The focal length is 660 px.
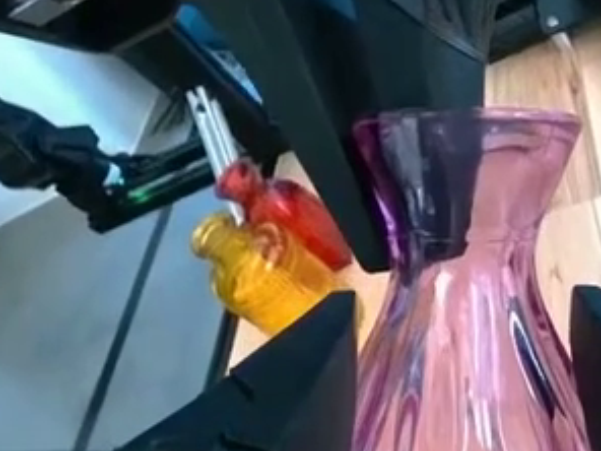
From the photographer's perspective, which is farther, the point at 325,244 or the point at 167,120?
the point at 167,120

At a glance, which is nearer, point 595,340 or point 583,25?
point 595,340

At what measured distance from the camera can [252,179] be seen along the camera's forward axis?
0.489 metres

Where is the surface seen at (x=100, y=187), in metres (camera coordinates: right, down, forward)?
(-0.230, -0.045, 0.819)

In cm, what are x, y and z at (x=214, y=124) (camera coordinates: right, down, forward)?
(-7.8, -9.5, 63.7)

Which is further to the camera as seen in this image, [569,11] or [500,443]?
[569,11]

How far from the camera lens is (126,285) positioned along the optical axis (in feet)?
8.440

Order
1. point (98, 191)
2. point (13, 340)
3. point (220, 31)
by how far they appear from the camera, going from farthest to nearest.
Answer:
point (13, 340)
point (98, 191)
point (220, 31)

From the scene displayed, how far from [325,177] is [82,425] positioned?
2306 mm

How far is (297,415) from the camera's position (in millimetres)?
67

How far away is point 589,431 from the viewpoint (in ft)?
0.299

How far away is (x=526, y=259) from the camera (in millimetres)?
104

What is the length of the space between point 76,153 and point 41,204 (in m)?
3.095

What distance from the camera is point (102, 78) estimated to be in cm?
339.3

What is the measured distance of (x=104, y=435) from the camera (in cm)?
210.9

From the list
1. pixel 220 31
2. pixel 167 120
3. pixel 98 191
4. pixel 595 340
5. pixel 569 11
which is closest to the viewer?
pixel 595 340

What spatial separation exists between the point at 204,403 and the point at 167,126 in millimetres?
3352

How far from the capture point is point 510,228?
0.331 feet

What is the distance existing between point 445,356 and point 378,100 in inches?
1.71

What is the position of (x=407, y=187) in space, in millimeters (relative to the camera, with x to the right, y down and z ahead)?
(17, -6, 102)

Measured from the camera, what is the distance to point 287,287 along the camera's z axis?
0.442 metres

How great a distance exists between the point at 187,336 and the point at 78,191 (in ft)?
4.500

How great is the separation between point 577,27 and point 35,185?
1.933ft
